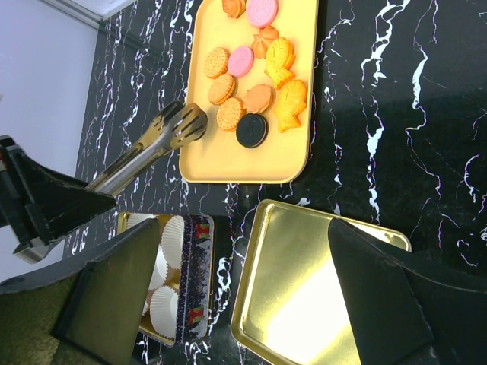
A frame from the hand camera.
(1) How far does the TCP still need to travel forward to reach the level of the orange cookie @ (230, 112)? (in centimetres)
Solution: 26.3
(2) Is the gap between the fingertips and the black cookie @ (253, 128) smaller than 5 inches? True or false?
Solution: false
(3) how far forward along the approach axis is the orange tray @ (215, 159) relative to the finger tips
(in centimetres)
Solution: 23.0
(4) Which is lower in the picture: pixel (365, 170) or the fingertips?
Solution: the fingertips
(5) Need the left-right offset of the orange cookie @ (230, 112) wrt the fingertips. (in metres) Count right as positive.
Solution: -0.019
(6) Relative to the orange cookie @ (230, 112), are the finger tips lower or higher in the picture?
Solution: lower
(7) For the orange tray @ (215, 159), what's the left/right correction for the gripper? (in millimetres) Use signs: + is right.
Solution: -42
